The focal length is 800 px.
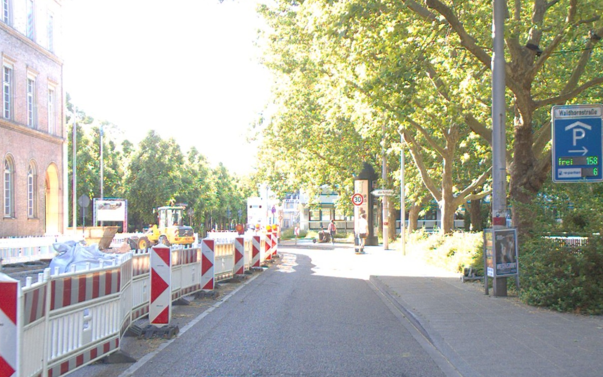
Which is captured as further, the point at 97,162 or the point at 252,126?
the point at 97,162

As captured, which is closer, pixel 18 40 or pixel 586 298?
pixel 586 298

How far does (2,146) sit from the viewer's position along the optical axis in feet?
120

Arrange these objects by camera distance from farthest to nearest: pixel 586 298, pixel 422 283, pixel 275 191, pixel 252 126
pixel 275 191 > pixel 252 126 > pixel 422 283 > pixel 586 298

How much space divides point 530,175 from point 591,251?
588 cm

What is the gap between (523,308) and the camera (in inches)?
529

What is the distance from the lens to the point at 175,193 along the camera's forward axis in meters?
69.7

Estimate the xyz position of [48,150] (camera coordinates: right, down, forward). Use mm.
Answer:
(-13120, -1849, 42552)

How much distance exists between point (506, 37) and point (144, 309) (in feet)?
28.2

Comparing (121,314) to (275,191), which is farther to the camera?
(275,191)

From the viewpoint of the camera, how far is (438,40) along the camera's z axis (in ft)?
54.7

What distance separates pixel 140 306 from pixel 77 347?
3784 millimetres

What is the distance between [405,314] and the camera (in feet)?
46.3

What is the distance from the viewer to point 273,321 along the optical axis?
43.2ft

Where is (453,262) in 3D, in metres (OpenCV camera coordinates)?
(4.70, 2.17, 24.50)

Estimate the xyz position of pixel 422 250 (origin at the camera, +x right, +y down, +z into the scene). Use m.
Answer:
(4.70, 2.29, 31.07)

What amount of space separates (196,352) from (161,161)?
62123mm

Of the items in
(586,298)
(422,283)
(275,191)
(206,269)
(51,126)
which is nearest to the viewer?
(586,298)

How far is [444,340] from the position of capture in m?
10.5

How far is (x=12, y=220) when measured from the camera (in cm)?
3744

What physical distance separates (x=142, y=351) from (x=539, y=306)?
22.7 feet

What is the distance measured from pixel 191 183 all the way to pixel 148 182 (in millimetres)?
9574

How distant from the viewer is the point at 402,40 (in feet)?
53.2
